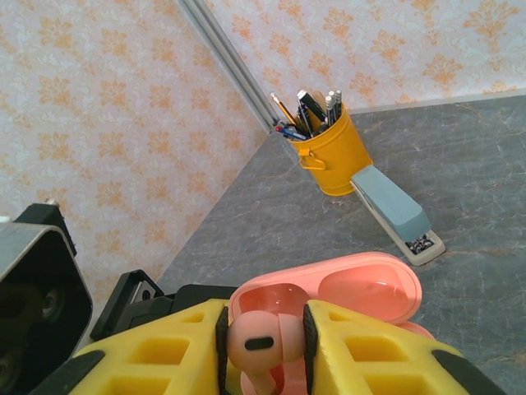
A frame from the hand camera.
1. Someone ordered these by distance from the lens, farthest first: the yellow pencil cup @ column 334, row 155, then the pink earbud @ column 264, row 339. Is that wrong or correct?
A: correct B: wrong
A
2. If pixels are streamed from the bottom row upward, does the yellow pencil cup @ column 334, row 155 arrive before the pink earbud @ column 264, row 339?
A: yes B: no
B
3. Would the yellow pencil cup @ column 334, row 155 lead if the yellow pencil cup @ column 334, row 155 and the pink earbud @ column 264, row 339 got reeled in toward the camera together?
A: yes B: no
B
